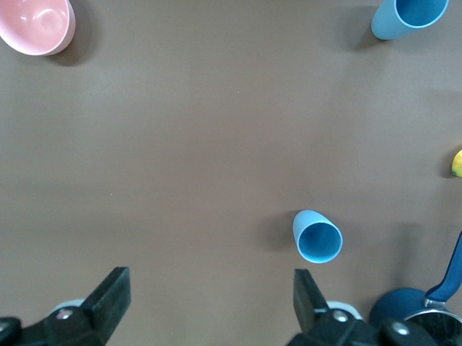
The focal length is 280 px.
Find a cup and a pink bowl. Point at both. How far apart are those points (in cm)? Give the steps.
Cup: at (318, 237), depth ≈ 55.4 cm
Pink bowl: at (36, 27), depth ≈ 52.0 cm
Difference across the image ≈ 67.3 cm
Depth difference = 55.4 − 52.0 = 3.4 cm
Straight-line distance = √(difference across the image² + depth difference²) = √(67.3² + 3.4²) = 67.4 cm
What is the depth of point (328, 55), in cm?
52.5
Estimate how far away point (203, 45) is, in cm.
52.9
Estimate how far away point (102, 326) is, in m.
0.118
